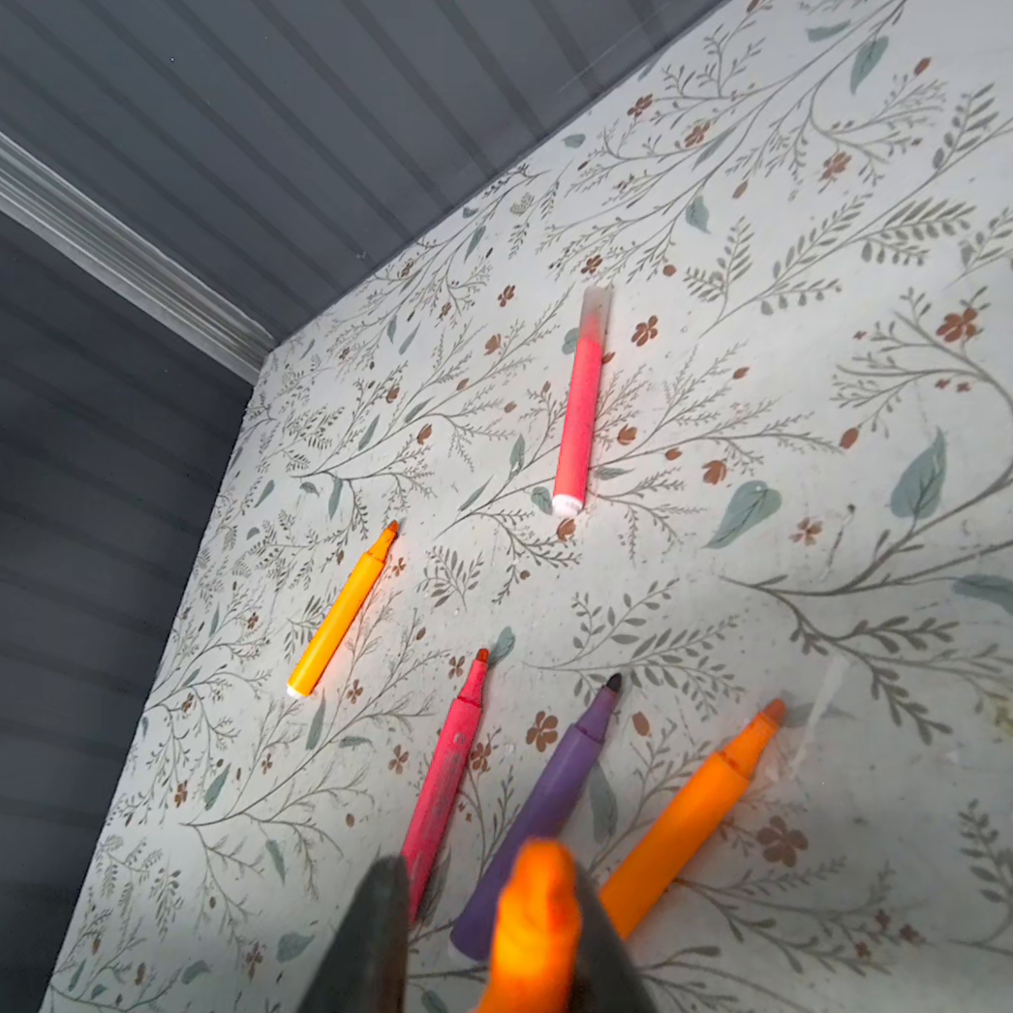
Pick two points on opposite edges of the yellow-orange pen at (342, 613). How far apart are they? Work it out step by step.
Actual size ≈ 12.1 cm
Edges: (295, 695), (396, 521)
Size in pixels = √((396 - 295)² + (695 - 521)²) = 201 px
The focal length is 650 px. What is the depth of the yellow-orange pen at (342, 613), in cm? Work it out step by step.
Distance = focal length × actual size / size in pixels = 650 × 12.1 / 201 = 39.1 cm
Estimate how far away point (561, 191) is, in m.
0.468
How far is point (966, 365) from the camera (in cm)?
22.7
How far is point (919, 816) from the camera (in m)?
0.185
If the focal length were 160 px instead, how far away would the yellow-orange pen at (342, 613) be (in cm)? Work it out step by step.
Distance = focal length × actual size / size in pixels = 160 × 12.1 / 201 = 9.6 cm
